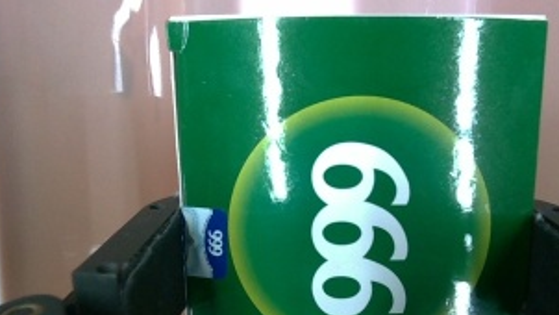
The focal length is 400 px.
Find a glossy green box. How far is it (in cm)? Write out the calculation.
Location: (358, 119)
Endpoints: (228, 214), (530, 214)
Apparent size = 530 - 228 = 302 px
Physical size ~ 6.3 cm
Distance from the camera = focal length * physical size / apparent size = 400 * 6.3 / 302 = 8.3 cm
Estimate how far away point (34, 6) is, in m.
0.199
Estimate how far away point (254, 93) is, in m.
0.081
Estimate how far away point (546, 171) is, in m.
0.210
